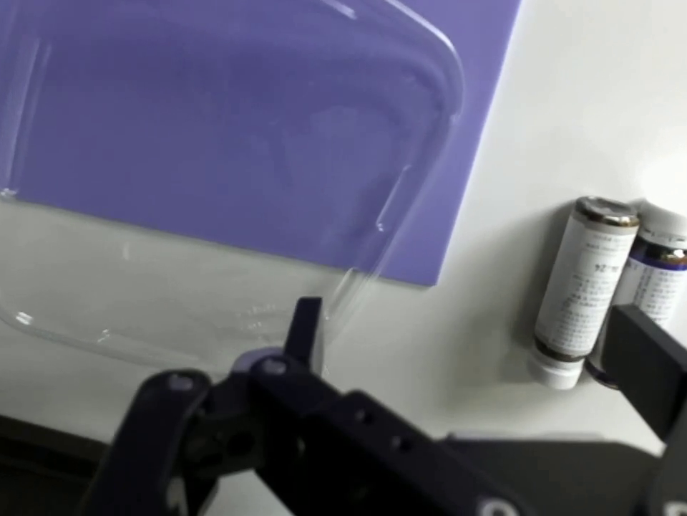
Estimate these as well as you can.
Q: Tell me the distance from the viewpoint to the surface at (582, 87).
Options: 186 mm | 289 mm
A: 186 mm
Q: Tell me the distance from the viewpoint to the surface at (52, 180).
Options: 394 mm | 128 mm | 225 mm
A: 225 mm
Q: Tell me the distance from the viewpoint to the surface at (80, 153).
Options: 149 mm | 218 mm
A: 218 mm
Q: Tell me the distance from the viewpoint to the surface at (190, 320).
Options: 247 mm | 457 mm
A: 247 mm
